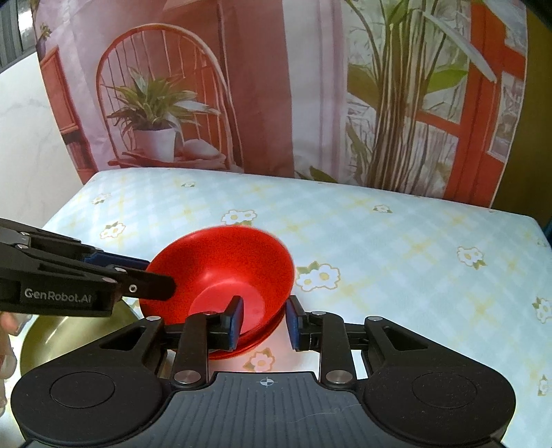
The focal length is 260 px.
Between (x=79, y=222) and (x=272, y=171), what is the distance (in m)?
0.396

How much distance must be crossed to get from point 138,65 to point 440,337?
0.686 m

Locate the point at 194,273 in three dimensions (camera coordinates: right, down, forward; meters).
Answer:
(-0.054, 0.025, 0.192)

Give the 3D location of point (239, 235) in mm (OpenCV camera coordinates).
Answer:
(-19, -4, 185)

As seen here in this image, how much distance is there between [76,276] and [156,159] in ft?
1.870

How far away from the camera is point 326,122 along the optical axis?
1.299ft

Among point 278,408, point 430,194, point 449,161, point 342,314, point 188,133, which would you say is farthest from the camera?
point 188,133

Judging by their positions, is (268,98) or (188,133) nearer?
(268,98)

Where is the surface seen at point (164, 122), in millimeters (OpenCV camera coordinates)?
(-226, -265, 506)

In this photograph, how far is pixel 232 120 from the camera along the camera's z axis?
1.507 feet

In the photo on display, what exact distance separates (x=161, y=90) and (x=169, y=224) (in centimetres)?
32.2

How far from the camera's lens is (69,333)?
8.25 inches

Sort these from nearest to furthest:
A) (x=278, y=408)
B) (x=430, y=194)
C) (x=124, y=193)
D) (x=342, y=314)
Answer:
(x=278, y=408)
(x=342, y=314)
(x=430, y=194)
(x=124, y=193)

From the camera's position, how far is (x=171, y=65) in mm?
401

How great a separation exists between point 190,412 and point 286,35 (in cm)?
44.5

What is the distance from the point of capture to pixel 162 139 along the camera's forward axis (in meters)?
0.540

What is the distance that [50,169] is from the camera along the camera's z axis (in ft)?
2.580

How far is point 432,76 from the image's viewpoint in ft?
0.858

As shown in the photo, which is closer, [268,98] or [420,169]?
[420,169]

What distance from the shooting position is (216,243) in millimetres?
191

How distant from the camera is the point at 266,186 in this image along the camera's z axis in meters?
0.404

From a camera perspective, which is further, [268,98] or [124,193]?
[124,193]

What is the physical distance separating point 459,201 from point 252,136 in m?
0.411
